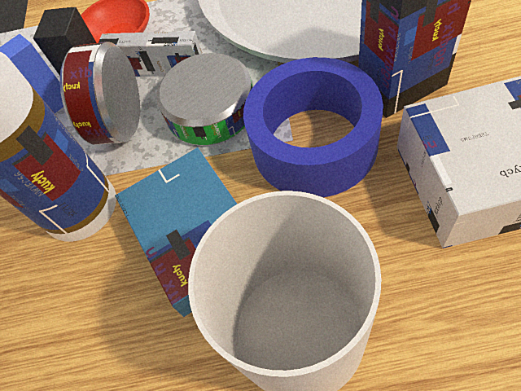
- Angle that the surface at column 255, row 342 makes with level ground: 0 degrees
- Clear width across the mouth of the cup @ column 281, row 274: 3.5 in
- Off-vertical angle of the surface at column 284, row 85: 0 degrees
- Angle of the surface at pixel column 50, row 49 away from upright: 0 degrees
